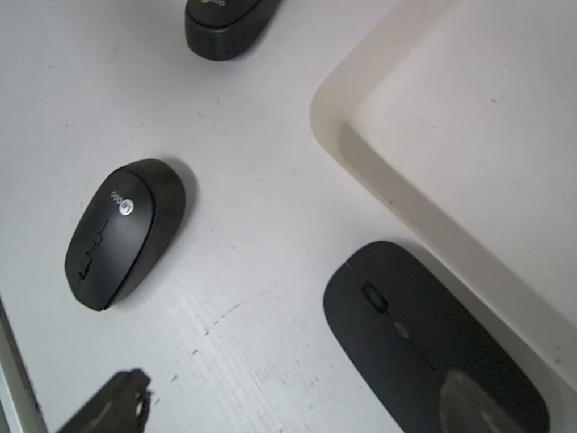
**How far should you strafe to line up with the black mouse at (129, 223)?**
0.096 metres left

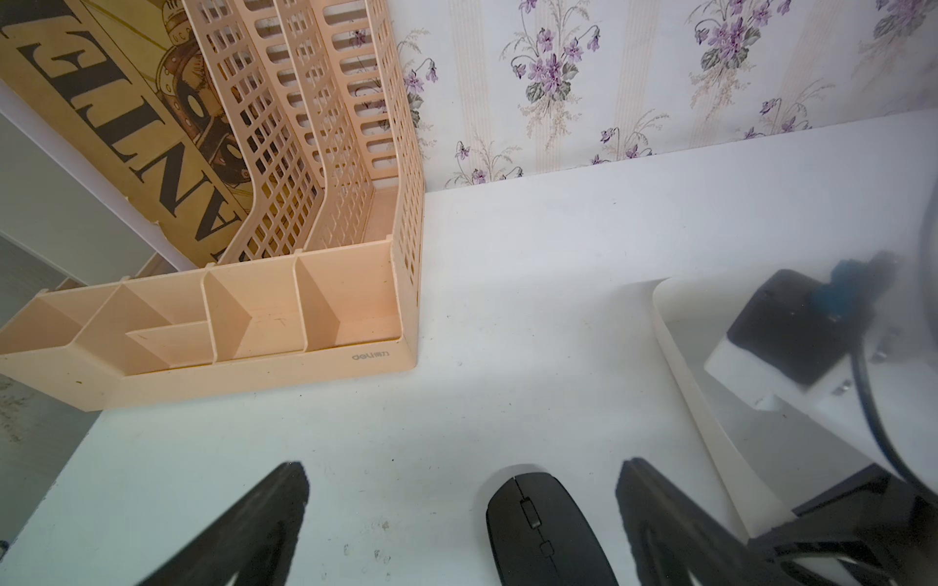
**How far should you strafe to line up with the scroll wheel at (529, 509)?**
0.039 metres right

